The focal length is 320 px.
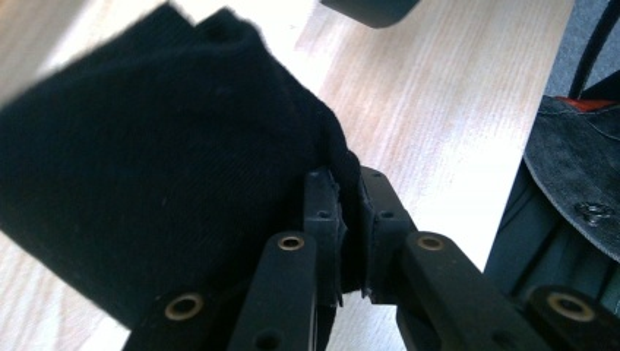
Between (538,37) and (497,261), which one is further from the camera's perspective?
(497,261)

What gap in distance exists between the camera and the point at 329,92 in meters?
0.126

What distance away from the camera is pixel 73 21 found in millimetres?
118

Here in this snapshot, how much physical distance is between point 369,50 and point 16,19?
0.132 meters

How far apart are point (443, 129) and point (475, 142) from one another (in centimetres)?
1.5

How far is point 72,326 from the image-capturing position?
106 millimetres

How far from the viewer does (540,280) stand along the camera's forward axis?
18.9cm

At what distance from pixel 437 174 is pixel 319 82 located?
6.0 cm

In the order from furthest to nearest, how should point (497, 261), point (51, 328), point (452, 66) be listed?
point (497, 261)
point (452, 66)
point (51, 328)

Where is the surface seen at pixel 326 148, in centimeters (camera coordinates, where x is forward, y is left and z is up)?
(9.6, -0.5, 0.8)

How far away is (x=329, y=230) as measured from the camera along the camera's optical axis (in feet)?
0.224

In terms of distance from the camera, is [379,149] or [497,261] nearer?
[379,149]

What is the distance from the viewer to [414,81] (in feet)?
0.430

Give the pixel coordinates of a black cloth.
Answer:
(161, 182)

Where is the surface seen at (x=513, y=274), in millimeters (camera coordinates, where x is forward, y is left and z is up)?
(193, -125, -60)

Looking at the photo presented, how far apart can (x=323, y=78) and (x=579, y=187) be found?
18.2cm

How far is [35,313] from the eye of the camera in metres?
0.106

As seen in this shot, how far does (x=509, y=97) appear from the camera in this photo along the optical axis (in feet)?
0.444
